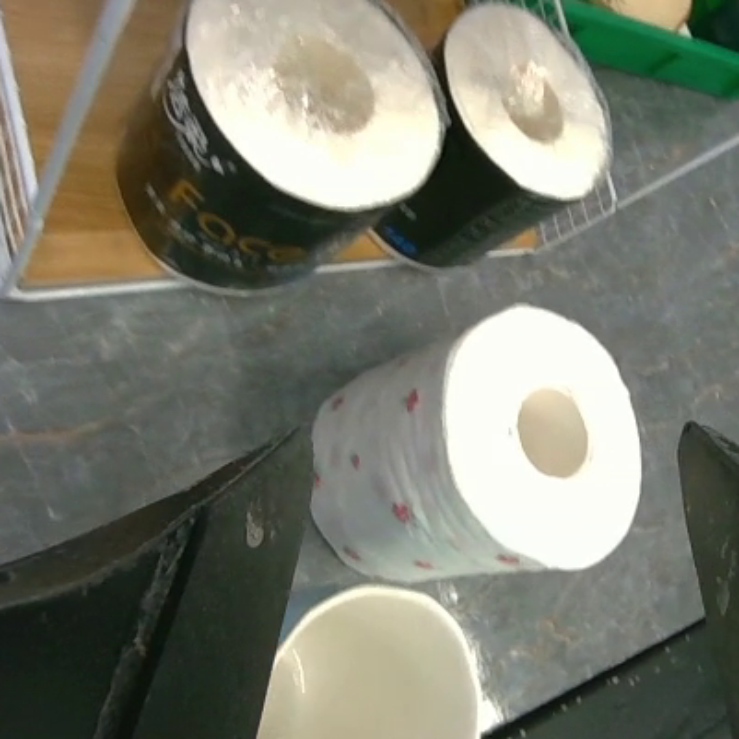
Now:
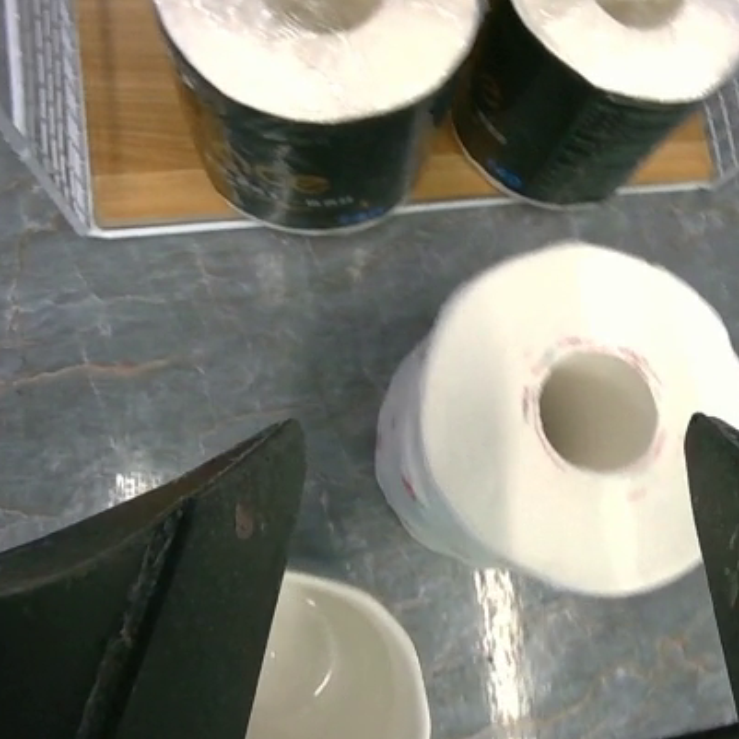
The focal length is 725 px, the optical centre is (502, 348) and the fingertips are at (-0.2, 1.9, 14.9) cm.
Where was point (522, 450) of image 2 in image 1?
[512, 465]
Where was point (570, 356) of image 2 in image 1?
[530, 391]
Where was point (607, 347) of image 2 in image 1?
[553, 384]
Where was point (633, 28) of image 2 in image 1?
[534, 141]
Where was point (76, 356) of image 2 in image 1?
[0, 425]
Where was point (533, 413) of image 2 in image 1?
[515, 436]
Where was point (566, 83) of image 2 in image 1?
[493, 180]
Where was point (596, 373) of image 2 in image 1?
[540, 403]
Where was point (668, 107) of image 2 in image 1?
[562, 203]
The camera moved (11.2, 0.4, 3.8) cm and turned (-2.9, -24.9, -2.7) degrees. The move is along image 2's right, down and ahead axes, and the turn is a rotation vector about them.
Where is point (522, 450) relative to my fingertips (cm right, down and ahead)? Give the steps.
Same point in image 1: (512, 465)
Lens distortion: small
Corrected for the turn = (512, 465) rotated by (2.9, 24.9, 2.7) degrees = (844, 446)
Disparity in x = 844 − 522 = 322 px
Pixels from centre = 844 − 502 = 342 px
Depth = (focal length × move right − pixels from centre × move ahead) / disparity = (725 × 11.2 − 342 × 3.8) / 322 = (8120 − 1299.6) / 322 = 6820.4 / 322 = 21.2 cm
Right of the camera = (x − centre x) × depth / focal length = (522 − 502) × 21.2 / 725 = 0.6 cm
Down from the camera = (y − centre y) × depth / focal length = (450 − 348) × 21.2 / 725 = 3.0 cm
Offset = (right, down, depth) − fingertips = (0.6, 3.0, 21.2) − (-0.2, 1.9, 14.9) = (0.8, 1.1, 6.3) cm
Would closing now pinch that exact spot? no
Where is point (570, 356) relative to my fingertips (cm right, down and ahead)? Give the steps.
Same point in image 1: (530, 391)
Lens distortion: small
Corrected for the turn = (530, 391) rotated by (2.9, 24.9, 2.7) degrees = (871, 366)
Disparity in x = 871 − 570 = 301 px
Pixels from centre = 871 − 502 = 369 px
Depth = (focal length × move right − pixels from centre × move ahead) / disparity = (725 × 11.2 − 369 × 3.8) / 301 = (8120 − 1402.2) / 301 = 6717.8 / 301 = 22.3 cm
Right of the camera = (x − centre x) × depth / focal length = (570 − 502) × 22.3 / 725 = 2.1 cm
Down from the camera = (y − centre y) × depth / focal length = (356 − 348) × 22.3 / 725 = 0.2 cm
Offset = (right, down, depth) − fingertips = (2.1, 0.2, 22.3) − (-0.2, 1.9, 14.9) = (2.3, -1.7, 7.4) cm
Would closing now pinch that exact spot? no
